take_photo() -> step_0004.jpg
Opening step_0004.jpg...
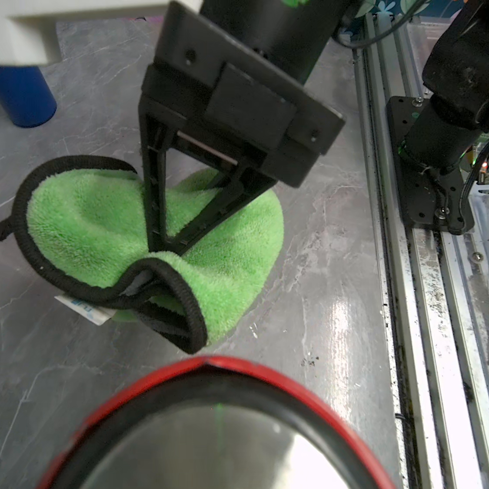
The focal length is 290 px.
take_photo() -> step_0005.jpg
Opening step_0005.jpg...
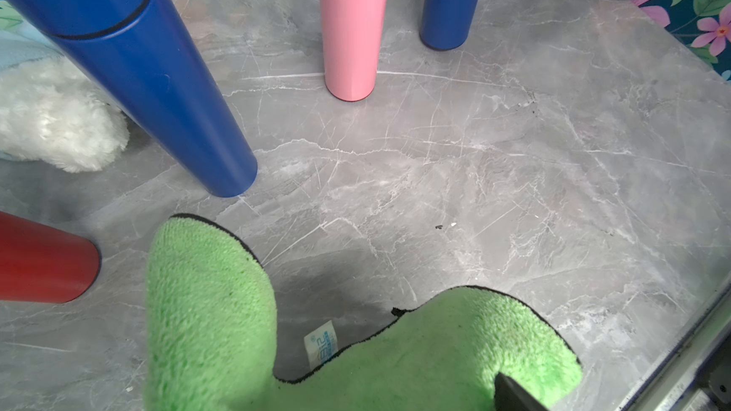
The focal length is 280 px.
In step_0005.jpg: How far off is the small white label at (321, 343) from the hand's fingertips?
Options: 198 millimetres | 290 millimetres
198 millimetres
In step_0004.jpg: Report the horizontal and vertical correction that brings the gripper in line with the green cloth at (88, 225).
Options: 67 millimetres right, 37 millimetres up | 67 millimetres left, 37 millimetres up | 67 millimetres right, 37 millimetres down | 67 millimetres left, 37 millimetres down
67 millimetres left, 37 millimetres up
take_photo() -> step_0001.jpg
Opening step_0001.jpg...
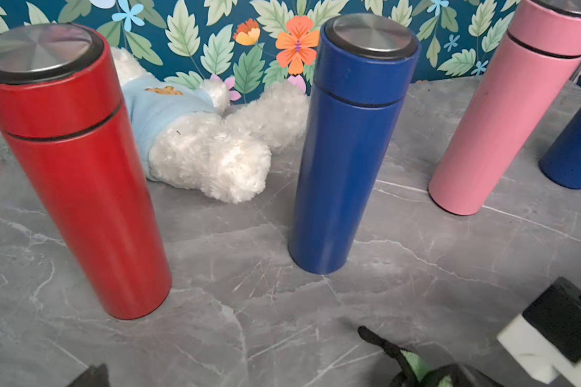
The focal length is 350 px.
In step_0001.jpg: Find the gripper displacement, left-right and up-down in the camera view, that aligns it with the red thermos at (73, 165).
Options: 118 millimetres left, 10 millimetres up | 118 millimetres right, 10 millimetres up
118 millimetres left, 10 millimetres up
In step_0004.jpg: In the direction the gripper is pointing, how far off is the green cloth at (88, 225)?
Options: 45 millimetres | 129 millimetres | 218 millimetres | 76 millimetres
76 millimetres
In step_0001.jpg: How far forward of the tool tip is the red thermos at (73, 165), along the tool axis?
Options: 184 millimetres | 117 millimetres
117 millimetres
